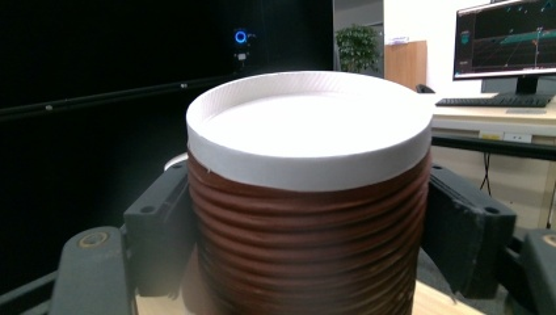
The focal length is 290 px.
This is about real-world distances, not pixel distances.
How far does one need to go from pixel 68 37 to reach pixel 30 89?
0.768 feet

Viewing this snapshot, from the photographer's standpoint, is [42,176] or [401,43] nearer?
[42,176]

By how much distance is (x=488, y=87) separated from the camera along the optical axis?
9.376 feet

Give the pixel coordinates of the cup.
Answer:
(308, 197)

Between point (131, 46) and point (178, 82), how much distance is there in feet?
0.794

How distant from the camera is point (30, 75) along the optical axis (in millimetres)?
1002

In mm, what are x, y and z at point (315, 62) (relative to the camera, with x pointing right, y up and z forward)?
(187, 467, 1404)

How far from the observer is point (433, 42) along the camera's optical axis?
4.135 metres

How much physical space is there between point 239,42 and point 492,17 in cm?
127.4

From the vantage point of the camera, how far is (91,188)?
3.937ft

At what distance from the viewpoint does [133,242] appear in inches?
2.69

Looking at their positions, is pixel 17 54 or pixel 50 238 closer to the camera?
pixel 17 54

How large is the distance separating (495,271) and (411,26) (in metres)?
5.087

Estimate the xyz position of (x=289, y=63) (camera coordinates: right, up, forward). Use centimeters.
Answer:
(6.1, 48.9, 149.4)

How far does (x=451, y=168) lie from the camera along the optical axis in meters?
1.382

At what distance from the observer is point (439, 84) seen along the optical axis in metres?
4.190

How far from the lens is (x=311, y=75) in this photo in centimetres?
9.8

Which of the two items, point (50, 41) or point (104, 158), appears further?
point (104, 158)
